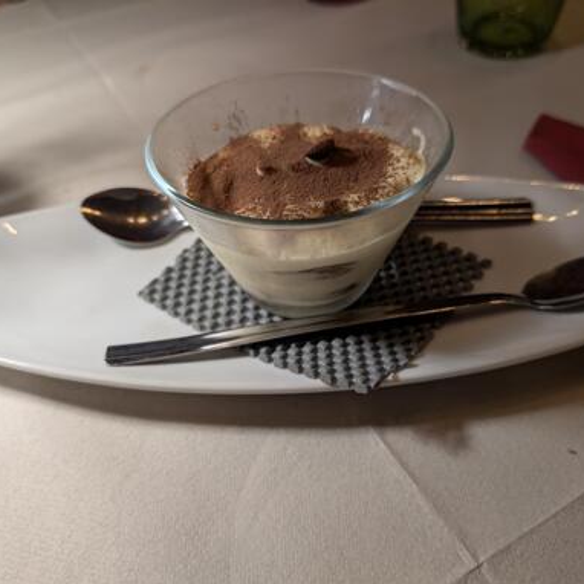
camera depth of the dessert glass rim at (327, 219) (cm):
25.0
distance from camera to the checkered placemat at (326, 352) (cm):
27.1
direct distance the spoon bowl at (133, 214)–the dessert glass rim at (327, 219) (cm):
11.1
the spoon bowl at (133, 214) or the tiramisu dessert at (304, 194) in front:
tiramisu dessert
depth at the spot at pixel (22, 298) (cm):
30.0
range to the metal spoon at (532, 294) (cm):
28.6
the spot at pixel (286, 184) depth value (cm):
29.0
